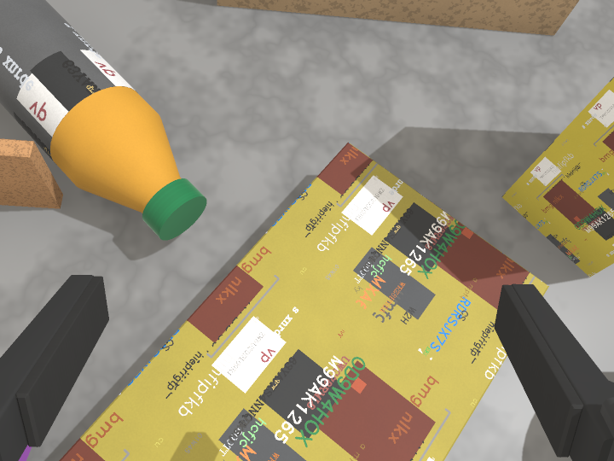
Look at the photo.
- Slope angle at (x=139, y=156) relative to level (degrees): 24°
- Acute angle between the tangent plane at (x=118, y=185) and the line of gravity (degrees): 32°
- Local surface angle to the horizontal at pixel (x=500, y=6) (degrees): 90°
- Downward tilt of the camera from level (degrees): 65°
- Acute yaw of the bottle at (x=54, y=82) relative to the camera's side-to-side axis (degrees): 45°
